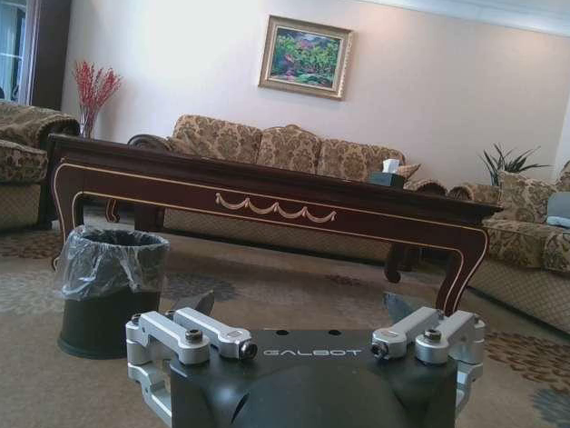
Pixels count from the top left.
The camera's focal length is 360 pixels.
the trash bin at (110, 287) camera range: 0.77 metres
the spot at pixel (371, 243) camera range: 2.51 metres
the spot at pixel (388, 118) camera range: 3.39 metres
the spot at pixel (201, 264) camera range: 1.79 metres
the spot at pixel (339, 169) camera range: 3.05 metres
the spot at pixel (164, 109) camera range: 3.32 metres
